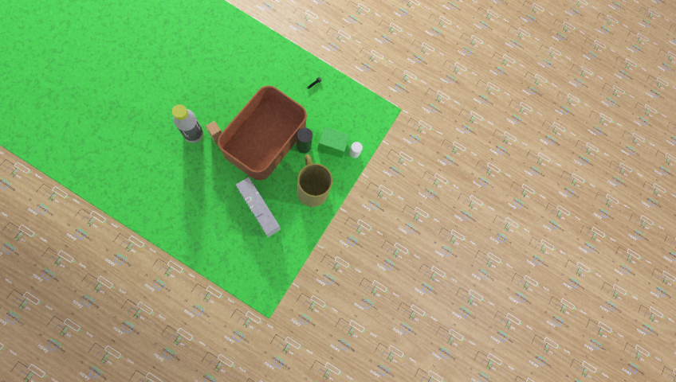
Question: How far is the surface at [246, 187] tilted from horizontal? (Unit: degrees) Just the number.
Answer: 0

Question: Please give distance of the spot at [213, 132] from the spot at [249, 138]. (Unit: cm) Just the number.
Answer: 9.8

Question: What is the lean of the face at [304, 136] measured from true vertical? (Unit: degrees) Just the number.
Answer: 90

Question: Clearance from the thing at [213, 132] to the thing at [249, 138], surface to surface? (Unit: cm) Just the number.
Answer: 0.6

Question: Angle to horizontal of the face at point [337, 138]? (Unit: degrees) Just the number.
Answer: 0

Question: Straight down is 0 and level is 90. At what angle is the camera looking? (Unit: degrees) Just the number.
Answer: 15

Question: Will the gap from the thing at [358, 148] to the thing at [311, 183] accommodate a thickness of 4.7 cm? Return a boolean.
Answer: True

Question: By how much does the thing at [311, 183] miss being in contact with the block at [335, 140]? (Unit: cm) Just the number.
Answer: 4.3

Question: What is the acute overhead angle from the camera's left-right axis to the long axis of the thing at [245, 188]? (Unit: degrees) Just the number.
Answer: 57

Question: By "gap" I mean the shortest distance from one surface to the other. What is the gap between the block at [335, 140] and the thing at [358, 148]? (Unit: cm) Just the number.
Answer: 1.2

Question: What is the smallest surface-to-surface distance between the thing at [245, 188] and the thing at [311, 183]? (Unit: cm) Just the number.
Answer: 7.6

